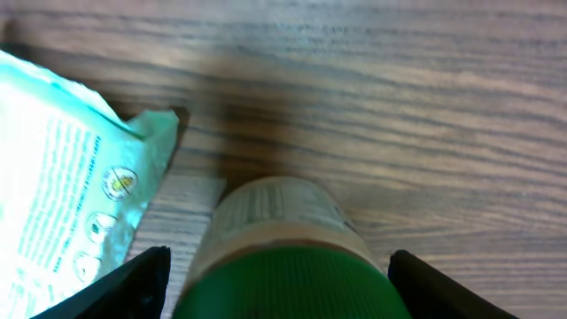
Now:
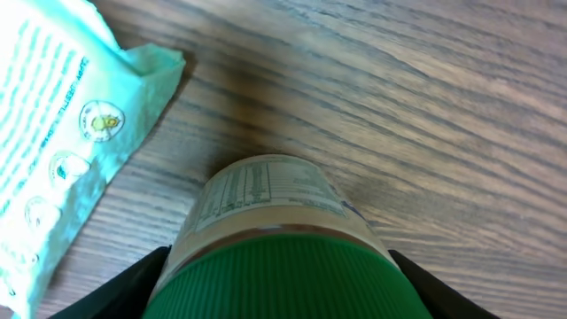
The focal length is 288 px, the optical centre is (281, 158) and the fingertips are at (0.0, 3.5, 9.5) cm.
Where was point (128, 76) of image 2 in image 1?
[133, 142]
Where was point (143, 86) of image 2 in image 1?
[147, 147]
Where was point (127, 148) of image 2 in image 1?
[144, 198]
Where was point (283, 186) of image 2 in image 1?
[276, 206]
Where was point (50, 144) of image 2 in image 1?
[83, 208]
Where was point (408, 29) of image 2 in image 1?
[368, 47]
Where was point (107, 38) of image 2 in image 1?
[112, 115]
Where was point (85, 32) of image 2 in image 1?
[95, 115]
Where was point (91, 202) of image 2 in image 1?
[124, 247]
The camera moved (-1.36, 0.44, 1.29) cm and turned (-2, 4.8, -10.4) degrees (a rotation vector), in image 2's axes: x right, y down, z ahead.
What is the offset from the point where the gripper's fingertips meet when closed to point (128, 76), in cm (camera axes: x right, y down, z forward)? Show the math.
Same point in image 1: (133, 142)
Lens distortion: small
With the camera's turn undone = (133, 142) rotated by (2, -4.8, 10.4) degrees = (107, 101)
Parallax in y = 101 - 76 = 25 px
Pixels from centre = 101 - 158 = -57 px
Depth = (focal length * move down - pixels from centre * move ahead) / parallax = (288 * 0.44 - (-57) * 1.29) / 25 = (126.72 - (-73.53)) / 25 = 200.25 / 25 = 8.0 cm
Right of the camera = (x - centre x) * depth / focal length = (128 - 281) * 8.0 / 288 = -4.2 cm
Down from the camera = (y - centre y) * depth / focal length = (76 - 158) * 8.0 / 288 = -2.3 cm
From the fingertips = (right, down, depth) - fingertips = (-4.2, -2.3, 8.0) - (0.0, 3.5, 9.5) = (-4.2, -5.8, -1.5) cm
Would closing now pinch that exact spot? no
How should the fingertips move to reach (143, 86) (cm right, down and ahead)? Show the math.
Same point in image 1: (147, 147)
Lens distortion: small
With the camera's turn undone = (147, 147) rotated by (2, -4.8, 10.4) degrees = (121, 109)
Parallax in y = 109 - 86 = 23 px
Pixels from centre = 109 - 158 = -49 px
Depth = (focal length * move down - pixels from centre * move ahead) / parallax = (288 * 0.44 - (-49) * 1.29) / 23 = (126.72 - (-63.21)) / 23 = 189.93 / 23 = 8.3 cm
Right of the camera = (x - centre x) * depth / focal length = (143 - 281) * 8.3 / 288 = -4.0 cm
Down from the camera = (y - centre y) * depth / focal length = (86 - 158) * 8.3 / 288 = -2.1 cm
From the fingertips = (right, down, depth) - fingertips = (-4.0, -2.1, 8.3) - (0.0, 3.5, 9.5) = (-4.0, -5.6, -1.2) cm
Would closing now pinch that exact spot? no
